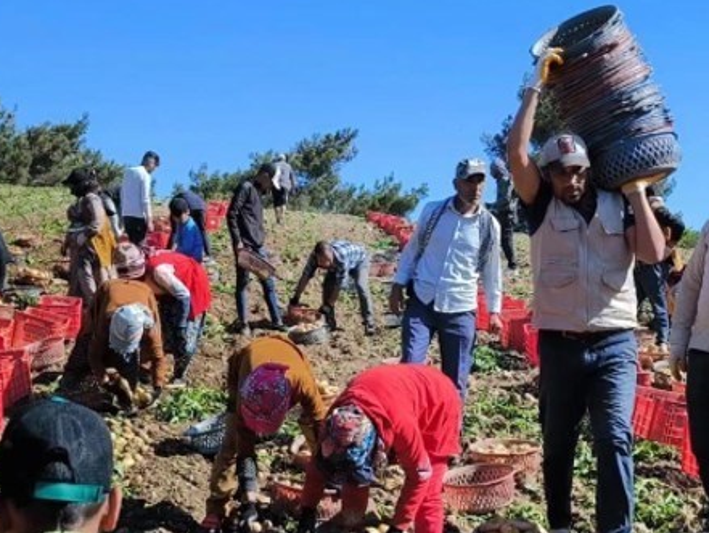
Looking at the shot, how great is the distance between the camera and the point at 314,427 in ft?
16.7

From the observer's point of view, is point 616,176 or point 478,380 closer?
point 616,176

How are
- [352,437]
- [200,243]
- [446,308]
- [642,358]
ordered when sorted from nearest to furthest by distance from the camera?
1. [352,437]
2. [446,308]
3. [642,358]
4. [200,243]

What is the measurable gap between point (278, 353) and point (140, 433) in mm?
2076

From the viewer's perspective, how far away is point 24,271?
1375cm

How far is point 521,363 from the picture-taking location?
962 cm

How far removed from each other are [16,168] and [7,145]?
4.37 ft

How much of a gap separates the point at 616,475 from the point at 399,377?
3.35 feet

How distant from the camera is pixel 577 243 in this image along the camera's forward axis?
4.37 meters

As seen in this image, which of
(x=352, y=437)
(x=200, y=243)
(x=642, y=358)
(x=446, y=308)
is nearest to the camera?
(x=352, y=437)

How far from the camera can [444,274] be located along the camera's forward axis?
5964 millimetres

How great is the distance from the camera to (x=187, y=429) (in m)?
6.89

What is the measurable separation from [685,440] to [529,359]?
3132 millimetres

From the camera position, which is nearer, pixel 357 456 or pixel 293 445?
pixel 357 456

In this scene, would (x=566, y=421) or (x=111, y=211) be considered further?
(x=111, y=211)

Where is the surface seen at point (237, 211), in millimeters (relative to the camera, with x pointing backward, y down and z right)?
(-10711, -560, -1205)

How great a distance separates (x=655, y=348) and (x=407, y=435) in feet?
18.1

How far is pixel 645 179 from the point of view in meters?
4.15

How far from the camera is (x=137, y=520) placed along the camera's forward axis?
544 centimetres

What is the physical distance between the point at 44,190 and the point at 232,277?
15.8 m

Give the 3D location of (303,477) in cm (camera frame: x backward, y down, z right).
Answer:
(-603, 123, -30)

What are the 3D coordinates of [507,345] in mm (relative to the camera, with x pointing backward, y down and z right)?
(-10247, 784, 1521)

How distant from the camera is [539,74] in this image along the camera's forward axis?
417 centimetres
